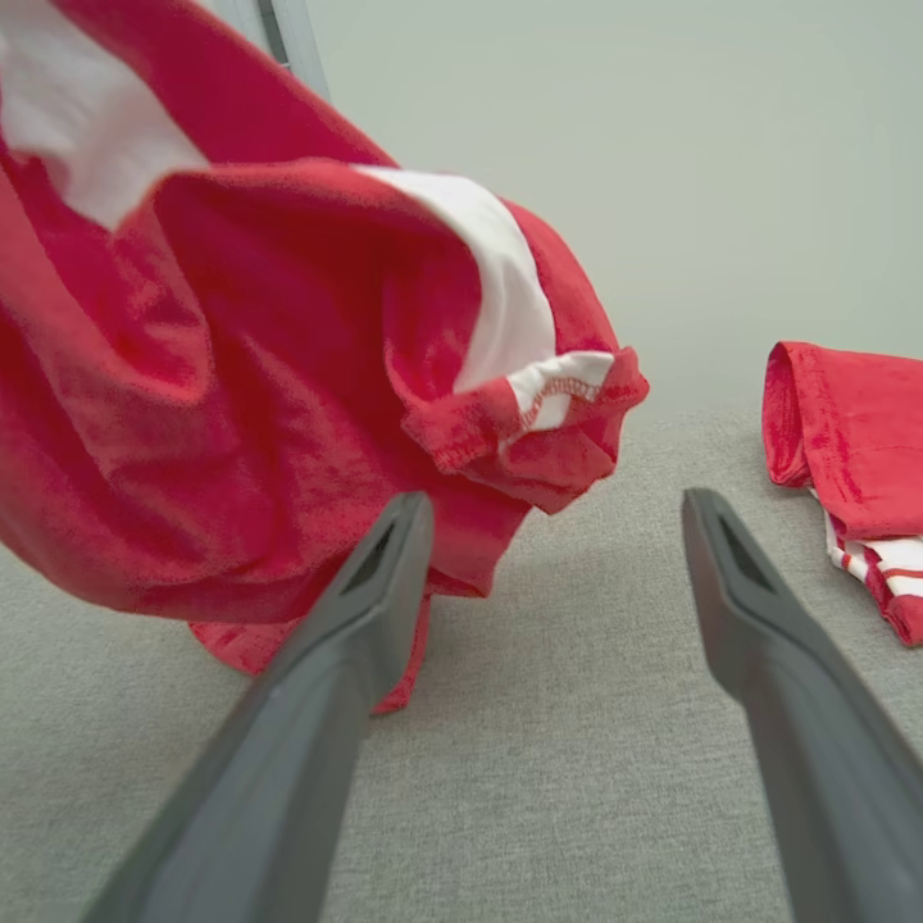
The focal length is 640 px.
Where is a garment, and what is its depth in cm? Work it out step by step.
Pixel: (200, 328)
Endpoints: (1, 539), (290, 77)
Apparent size = sqrt((290 - 1)^2 + (539 - 77)^2) = 545 px
Real size: about 14.6 cm
Depth = focal length * real size / apparent size = 640 * 14.6 / 545 = 17.1 cm
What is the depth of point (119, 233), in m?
0.157
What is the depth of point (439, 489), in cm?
21.2
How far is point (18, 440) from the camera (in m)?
0.151
